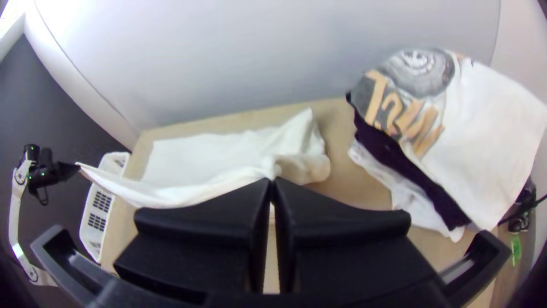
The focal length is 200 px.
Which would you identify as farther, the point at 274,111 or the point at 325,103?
the point at 274,111

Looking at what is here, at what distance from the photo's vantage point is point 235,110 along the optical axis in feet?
2.565

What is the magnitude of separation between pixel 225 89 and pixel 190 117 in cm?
28.4

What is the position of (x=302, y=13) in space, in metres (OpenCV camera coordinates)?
(0.074, -0.299, 0.435)

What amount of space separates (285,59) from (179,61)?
1.226ft

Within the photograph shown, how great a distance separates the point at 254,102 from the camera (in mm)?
728

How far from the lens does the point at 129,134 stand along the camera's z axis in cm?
117.4

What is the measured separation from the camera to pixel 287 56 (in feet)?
1.801

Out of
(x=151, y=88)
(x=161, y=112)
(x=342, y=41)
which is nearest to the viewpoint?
(x=342, y=41)

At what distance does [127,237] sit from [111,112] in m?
0.894

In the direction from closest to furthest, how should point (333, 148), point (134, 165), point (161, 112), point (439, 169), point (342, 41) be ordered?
point (439, 169) → point (333, 148) → point (342, 41) → point (134, 165) → point (161, 112)

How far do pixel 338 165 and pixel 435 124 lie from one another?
0.221 m

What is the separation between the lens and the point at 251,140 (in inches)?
19.88

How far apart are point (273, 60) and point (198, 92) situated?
340 millimetres

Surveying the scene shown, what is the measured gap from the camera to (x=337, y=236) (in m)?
0.037

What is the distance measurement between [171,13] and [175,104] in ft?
1.433

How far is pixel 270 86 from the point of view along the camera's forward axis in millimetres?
657

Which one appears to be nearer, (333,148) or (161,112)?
(333,148)

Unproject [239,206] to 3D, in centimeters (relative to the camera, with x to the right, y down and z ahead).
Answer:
(-1.1, 2.4, 5.7)

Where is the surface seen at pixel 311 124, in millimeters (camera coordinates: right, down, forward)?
(85, -15, 437)

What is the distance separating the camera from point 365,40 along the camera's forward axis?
18.08 inches

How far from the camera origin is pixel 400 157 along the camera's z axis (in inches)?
10.15

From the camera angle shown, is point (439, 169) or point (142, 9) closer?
point (439, 169)
